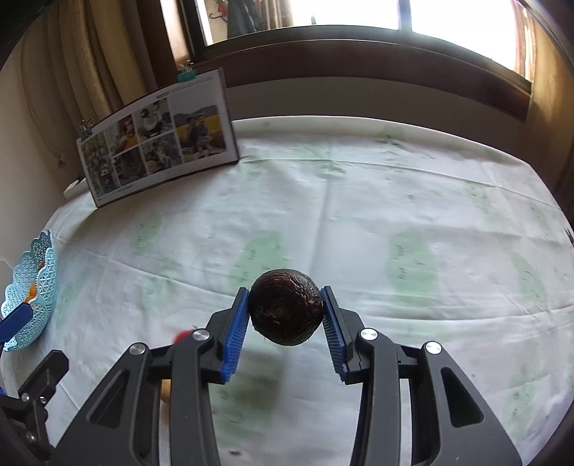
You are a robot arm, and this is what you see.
What's the camera's distance to the dark wrinkled avocado at (286, 311) (cm)? Number only. -> 10.1
Does the spot at (387, 275) appear closer to the camera than the spot at (171, 158) in this picture? Answer yes or no. -> Yes
Find the distance between the spot at (198, 311) and the camera. Give it in cm. Number only. -> 15.2
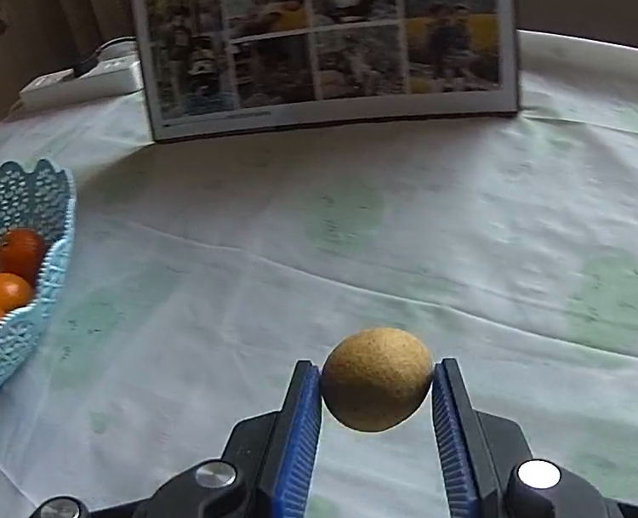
What's the camera's distance to the basket at (29, 209) (cm)? Number only. -> 32.7
Does the pale patterned tablecloth at (637, 235) appear closer to the camera than the brown kiwi at (378, 379) in this picture? Answer yes or no. -> No
Find the distance between the spot at (360, 106) and the camera. Give it in cm. Number only. -> 36.9
